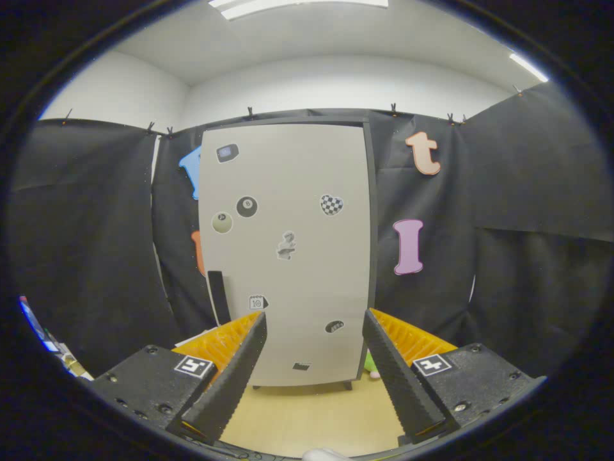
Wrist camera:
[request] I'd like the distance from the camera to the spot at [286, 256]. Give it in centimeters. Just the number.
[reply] 38.6
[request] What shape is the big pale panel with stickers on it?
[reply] Rectangular
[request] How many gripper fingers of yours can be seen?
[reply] Two fingers
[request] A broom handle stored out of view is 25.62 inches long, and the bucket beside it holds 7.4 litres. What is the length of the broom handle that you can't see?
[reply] 25.62 inches
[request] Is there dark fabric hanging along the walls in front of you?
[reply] Yes, dark fabric hangs along the walls.
